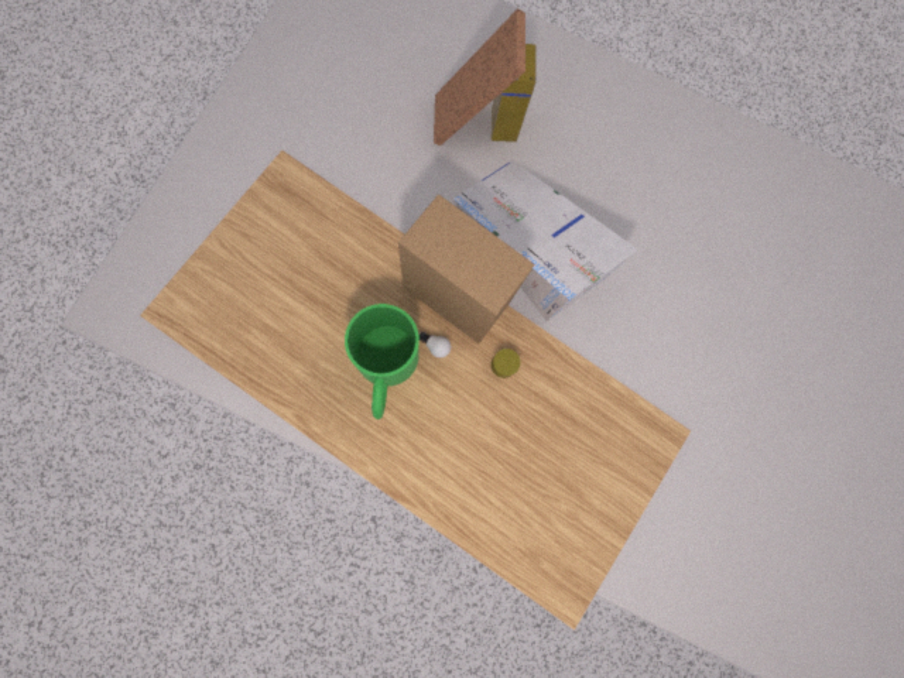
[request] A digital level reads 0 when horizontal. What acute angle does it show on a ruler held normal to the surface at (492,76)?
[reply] About 28 degrees
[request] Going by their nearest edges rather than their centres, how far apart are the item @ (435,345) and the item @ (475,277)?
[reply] About 0.7 inches
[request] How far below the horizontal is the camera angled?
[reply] About 79 degrees
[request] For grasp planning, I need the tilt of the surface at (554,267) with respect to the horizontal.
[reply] About 28 degrees
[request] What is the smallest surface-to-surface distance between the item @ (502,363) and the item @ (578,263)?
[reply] About 2.2 inches
